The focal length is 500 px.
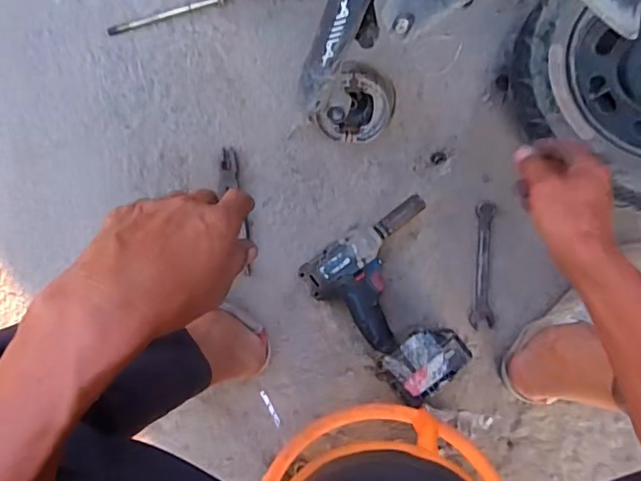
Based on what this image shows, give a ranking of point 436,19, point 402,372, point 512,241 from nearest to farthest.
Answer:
point 436,19 → point 402,372 → point 512,241

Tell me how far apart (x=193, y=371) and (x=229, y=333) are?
9.6 cm

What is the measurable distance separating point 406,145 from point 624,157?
28.5 centimetres

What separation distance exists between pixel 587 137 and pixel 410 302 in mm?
323

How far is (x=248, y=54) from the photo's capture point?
2.588 feet

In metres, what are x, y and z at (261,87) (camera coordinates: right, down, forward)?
(-0.094, -0.239, 0.783)

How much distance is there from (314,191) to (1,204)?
0.502 m

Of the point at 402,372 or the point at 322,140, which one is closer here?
the point at 402,372

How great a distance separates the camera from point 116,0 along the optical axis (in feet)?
2.606

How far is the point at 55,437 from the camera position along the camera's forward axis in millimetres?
246

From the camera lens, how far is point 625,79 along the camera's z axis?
723 millimetres

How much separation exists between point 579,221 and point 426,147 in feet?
1.172

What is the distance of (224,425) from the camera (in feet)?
2.399

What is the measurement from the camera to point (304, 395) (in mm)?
739

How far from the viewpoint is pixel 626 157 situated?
0.695 meters

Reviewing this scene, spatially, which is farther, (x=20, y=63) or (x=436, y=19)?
(x=20, y=63)

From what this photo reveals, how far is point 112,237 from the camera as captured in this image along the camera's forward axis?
28.4cm

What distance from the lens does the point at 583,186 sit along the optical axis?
0.467 m

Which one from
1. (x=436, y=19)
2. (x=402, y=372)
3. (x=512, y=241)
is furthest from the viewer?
(x=512, y=241)

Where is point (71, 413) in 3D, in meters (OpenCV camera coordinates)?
(-0.125, 0.087, 0.244)

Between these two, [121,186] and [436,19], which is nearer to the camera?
[436,19]

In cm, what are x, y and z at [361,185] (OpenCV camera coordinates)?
(6.0, -8.3, 77.0)

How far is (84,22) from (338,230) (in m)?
0.530
